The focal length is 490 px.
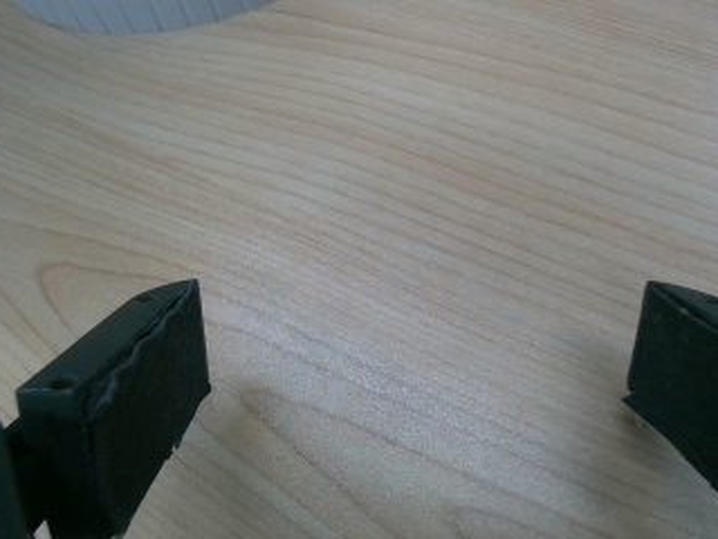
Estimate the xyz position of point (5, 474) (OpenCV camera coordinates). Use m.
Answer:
(-0.037, 0.022, 0.052)

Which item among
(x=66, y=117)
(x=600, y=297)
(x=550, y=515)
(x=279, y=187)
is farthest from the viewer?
(x=66, y=117)

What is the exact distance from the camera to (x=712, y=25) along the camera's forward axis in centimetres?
15.0

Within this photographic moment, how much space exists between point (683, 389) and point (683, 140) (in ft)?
0.286

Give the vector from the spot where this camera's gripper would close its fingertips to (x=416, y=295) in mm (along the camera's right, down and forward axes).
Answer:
(1, 0, 3)

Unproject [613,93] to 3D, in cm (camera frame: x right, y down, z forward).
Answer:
(7.5, -5.2, 14.0)

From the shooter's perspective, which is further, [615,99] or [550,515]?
[615,99]

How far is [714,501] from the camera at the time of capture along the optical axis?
0.089 meters

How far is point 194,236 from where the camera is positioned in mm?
129

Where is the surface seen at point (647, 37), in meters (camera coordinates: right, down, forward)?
(0.091, -0.073, 0.150)

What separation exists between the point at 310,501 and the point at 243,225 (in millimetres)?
70

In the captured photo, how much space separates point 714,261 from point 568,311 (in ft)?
0.125

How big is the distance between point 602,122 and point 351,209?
0.249ft

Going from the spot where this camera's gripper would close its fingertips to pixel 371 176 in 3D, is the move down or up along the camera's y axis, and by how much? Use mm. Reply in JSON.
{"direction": "up", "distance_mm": 32}

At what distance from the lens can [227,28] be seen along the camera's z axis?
0.171 metres

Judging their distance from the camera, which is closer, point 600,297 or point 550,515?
point 550,515

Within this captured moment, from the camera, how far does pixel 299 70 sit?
157 millimetres

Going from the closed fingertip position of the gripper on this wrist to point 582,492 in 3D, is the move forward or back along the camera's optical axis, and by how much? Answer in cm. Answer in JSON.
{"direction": "back", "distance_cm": 2.0}

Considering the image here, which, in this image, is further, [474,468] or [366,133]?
[366,133]

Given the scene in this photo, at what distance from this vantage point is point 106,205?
0.450 feet

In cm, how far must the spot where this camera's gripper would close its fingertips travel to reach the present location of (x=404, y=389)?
2.1

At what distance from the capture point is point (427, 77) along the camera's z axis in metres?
0.150

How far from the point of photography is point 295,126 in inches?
5.72

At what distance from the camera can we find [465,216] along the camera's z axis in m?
0.124

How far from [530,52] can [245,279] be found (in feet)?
0.369

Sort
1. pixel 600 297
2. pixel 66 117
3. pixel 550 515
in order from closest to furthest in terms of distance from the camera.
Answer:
pixel 550 515
pixel 600 297
pixel 66 117

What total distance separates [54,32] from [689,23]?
0.715ft
